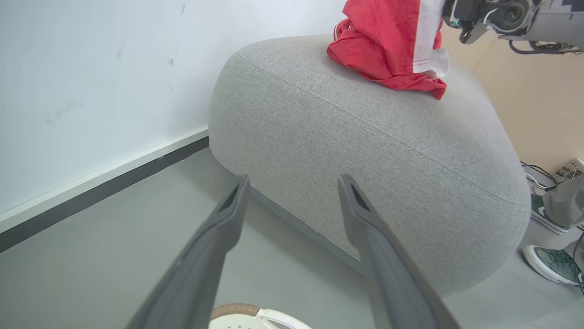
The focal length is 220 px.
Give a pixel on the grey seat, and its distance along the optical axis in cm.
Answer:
(365,136), 30.2 cm

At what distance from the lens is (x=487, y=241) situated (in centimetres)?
27.5

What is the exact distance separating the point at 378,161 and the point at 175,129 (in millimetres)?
446

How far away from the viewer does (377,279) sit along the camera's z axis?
0.244 ft

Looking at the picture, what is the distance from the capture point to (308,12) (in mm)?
665

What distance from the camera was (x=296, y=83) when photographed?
1.076 ft

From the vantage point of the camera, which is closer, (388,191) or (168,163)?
(388,191)

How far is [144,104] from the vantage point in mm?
409

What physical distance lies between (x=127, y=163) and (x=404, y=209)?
20.07 inches

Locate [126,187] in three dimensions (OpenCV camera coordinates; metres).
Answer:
(-0.366, 0.028, 0.471)

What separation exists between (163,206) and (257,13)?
0.50 metres

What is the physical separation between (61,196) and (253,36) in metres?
0.52

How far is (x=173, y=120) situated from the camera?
486mm

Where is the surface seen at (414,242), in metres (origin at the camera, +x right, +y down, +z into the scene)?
(0.174, 0.097, 0.310)

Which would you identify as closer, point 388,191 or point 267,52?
point 388,191

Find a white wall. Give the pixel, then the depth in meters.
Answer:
(91,92), 0.325 meters

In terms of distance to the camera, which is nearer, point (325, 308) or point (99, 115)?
point (99, 115)

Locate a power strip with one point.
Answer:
(570, 169)

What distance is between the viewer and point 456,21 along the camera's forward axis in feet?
0.93

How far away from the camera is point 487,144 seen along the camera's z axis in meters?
0.30
